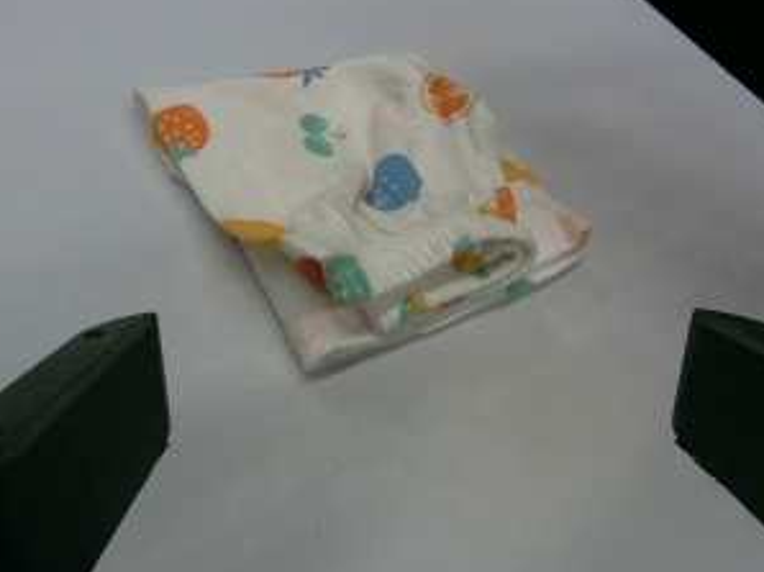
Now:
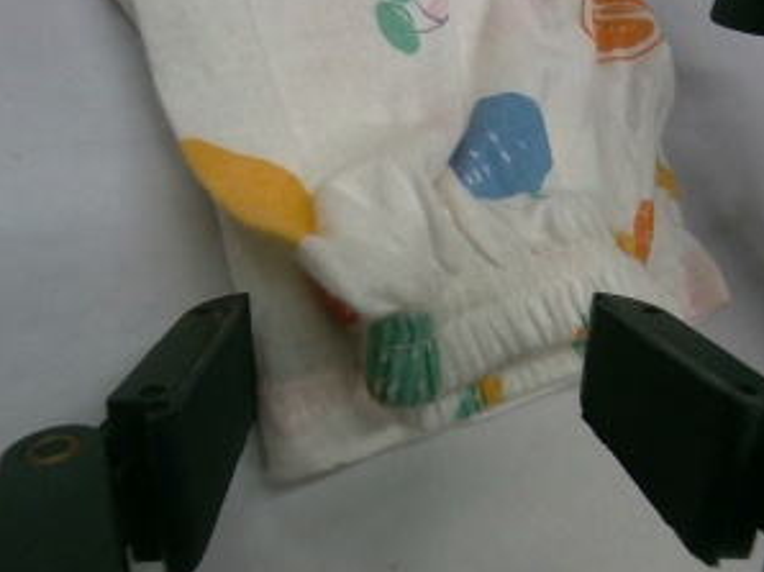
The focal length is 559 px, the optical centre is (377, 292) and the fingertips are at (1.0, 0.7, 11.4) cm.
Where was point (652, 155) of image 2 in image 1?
[497, 162]
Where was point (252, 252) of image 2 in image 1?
[266, 266]
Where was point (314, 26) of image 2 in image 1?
[272, 159]
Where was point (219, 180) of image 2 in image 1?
[240, 231]
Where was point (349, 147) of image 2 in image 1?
[302, 203]
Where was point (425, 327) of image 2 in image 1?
[352, 261]
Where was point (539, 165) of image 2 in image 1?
[415, 185]
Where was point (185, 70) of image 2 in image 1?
[213, 194]
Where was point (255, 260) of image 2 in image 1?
[268, 269]
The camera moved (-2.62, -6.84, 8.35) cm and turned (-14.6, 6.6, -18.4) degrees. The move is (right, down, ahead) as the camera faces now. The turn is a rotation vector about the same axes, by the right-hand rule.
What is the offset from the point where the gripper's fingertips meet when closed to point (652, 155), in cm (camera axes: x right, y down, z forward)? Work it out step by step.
In image 1: (497, 162)
Lens distortion: small
Without the rotation = (497, 162) rotated by (14.6, -6.6, 18.4) degrees = (500, 45)
Shift in x = 500 - 652 = -152 px
Pixels from centre = 500 - 377 = 123 px
Depth = (focal length × move right - pixels from centre × move ahead) / shift = (559 × (-2.62) - 123 × 8.35) / (-152) = (-1464.58 - 1027.05) / (-152) = -2491.63 / (-152) = 16.4 cm
Right of the camera ≈ 8.2 cm
Down from the camera ≈ -4.1 cm
From the fingertips = (right, down, depth) - fingertips = (8.2, -4.1, 16.4) - (1.0, 0.7, 11.4) = (7.2, -4.8, 5.0) cm
Between the fingers? no
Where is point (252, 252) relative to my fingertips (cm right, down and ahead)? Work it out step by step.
In image 1: (266, 266)
Lens distortion: small
Without the rotation = (266, 266) rotated by (14.6, -6.6, 18.4) degrees = (229, 69)
Shift in y = 69 - 252 = -183 px
Pixels from centre = 69 - 292 = -223 px
Depth = (focal length × move down - pixels from centre × move ahead) / shift = (559 × (-6.84) - (-223) × 8.35) / (-183) = (-3823.56 - (-1862.05)) / (-183) = -1961.51 / (-183) = 10.7 cm
Right of the camera = (x - centre x) × depth / focal length = (252 - 377) × 10.7 / 559 = -2.4 cm
Down from the camera = (y - centre y) × depth / focal length = (252 - 292) × 10.7 / 559 = -0.8 cm
From the fingertips = (right, down, depth) - fingertips = (-2.4, -0.8, 10.7) - (1.0, 0.7, 11.4) = (-3.4, -1.5, -0.7) cm
Between the fingers? maybe
